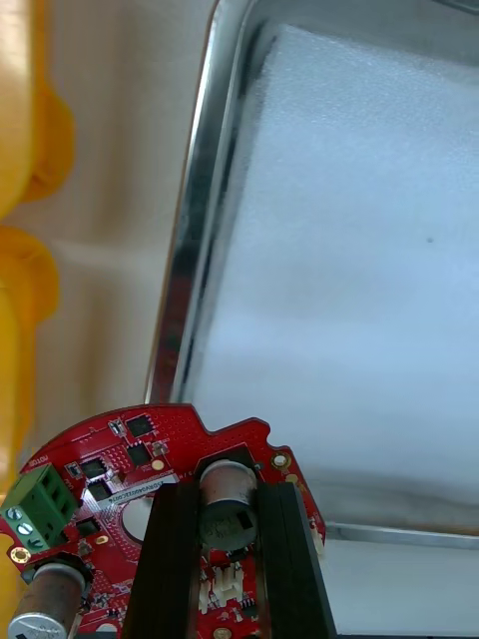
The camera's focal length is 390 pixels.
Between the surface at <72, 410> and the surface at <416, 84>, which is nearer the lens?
surface at <416, 84>
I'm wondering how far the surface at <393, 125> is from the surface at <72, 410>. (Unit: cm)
21.3
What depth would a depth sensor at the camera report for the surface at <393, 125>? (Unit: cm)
17.4
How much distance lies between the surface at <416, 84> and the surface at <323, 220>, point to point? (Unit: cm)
6.9
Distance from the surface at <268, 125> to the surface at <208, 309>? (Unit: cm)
8.8
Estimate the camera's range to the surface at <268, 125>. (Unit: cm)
16.9
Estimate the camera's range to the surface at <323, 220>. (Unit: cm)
18.5
